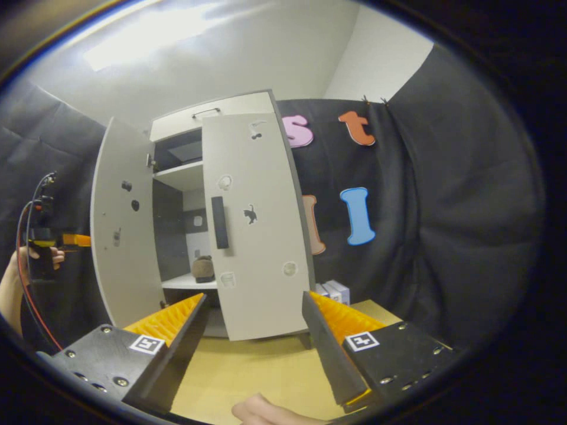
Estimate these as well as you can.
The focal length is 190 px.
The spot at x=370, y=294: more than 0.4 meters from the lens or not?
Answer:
yep
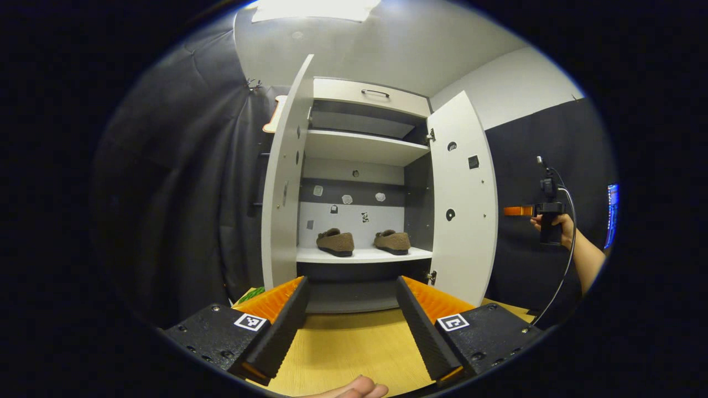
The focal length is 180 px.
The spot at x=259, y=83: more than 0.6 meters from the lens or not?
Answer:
yep
